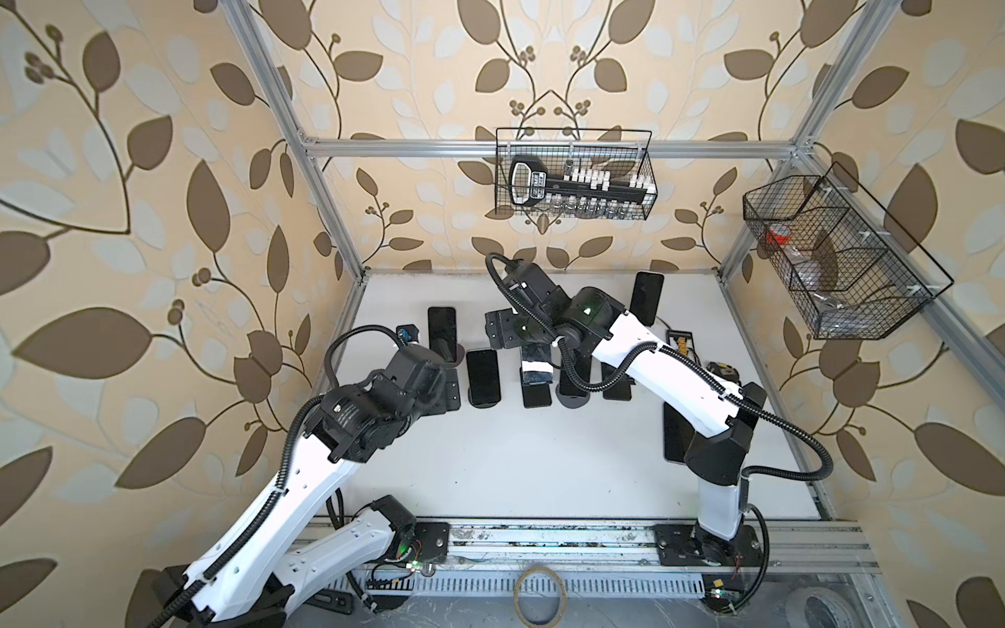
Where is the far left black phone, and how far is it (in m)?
(442, 327), 0.973 m
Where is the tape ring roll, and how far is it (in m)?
(561, 589), 0.703 m
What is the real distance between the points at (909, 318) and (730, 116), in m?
0.549
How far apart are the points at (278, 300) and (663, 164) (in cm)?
99.1
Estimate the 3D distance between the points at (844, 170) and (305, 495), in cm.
107.1
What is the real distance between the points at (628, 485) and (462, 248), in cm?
79.4
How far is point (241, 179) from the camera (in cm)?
76.4
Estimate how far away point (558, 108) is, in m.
0.880
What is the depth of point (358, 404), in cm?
44.6
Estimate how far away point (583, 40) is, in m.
0.781
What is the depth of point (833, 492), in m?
0.844
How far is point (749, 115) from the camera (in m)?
0.891
